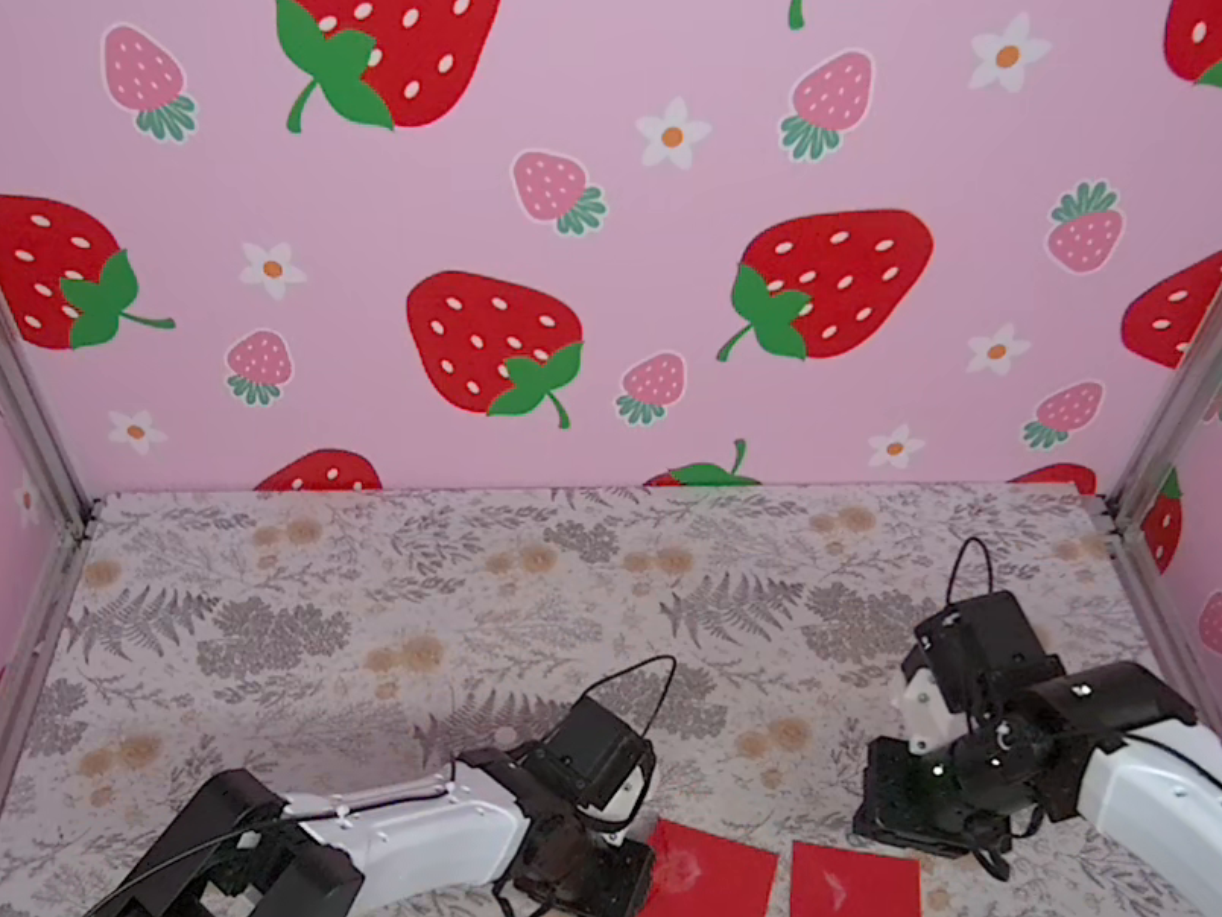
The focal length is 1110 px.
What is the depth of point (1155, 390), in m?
1.164
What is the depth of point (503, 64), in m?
0.912
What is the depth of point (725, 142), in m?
0.962
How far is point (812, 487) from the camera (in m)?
1.265
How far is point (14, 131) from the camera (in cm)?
94.4
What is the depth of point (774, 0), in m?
0.870
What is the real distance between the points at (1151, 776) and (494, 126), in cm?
73.1
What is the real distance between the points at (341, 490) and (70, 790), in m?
0.430
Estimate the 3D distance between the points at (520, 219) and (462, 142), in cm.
8.9
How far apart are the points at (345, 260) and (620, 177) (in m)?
0.272
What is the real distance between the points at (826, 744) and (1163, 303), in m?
0.551
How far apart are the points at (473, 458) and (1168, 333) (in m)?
0.720
